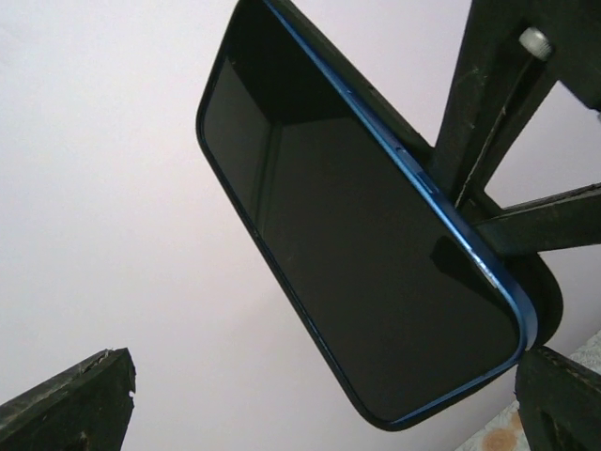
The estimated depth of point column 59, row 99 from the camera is 39.6 centimeters.
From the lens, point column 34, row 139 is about 39.7 centimeters away.
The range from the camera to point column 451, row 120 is 9.5 centimeters.
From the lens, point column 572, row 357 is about 47.8 centimeters away.
